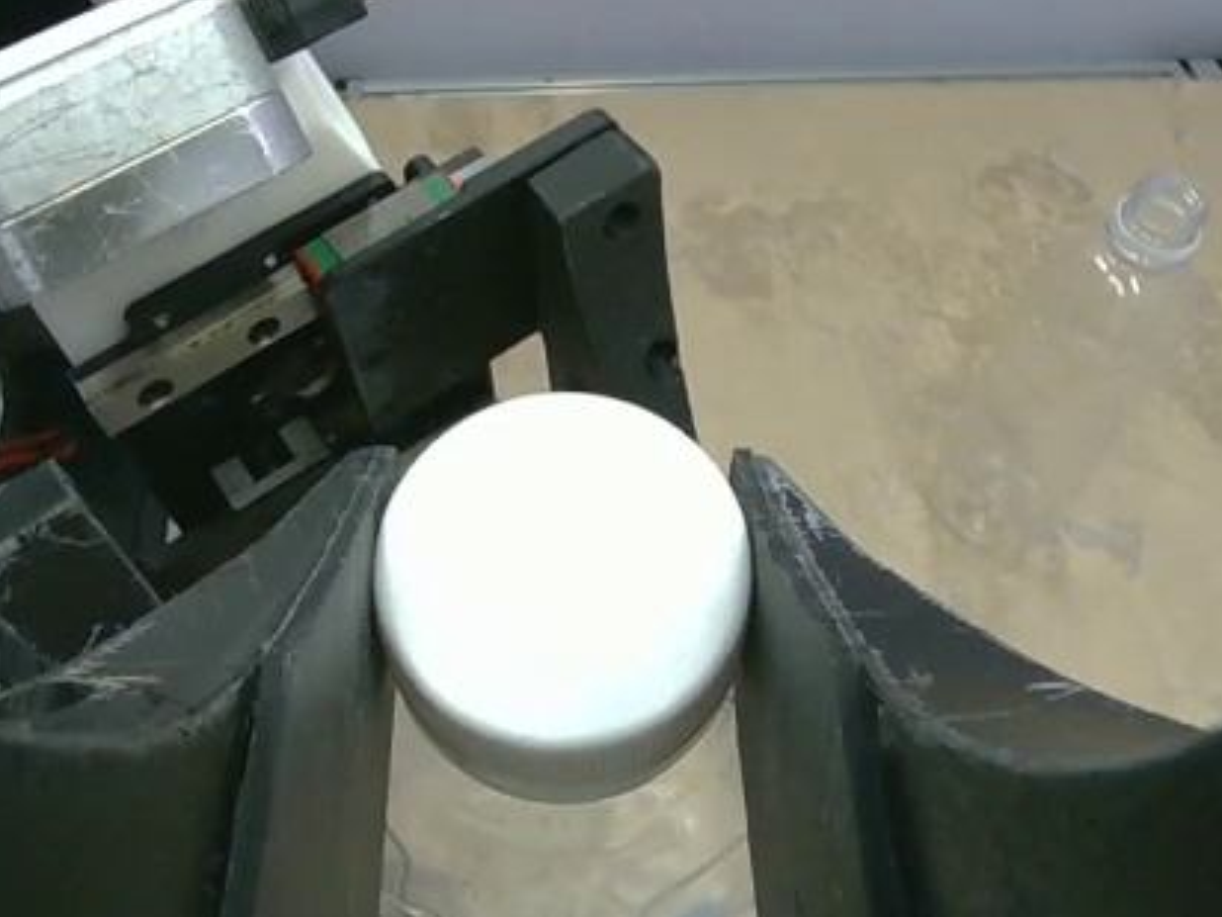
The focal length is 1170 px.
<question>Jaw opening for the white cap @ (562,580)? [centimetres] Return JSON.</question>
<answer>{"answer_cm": 3.8}</answer>
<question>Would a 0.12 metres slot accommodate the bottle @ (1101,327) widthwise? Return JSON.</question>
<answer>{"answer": true}</answer>
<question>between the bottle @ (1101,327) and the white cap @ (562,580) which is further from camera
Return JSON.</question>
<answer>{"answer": "bottle"}</answer>
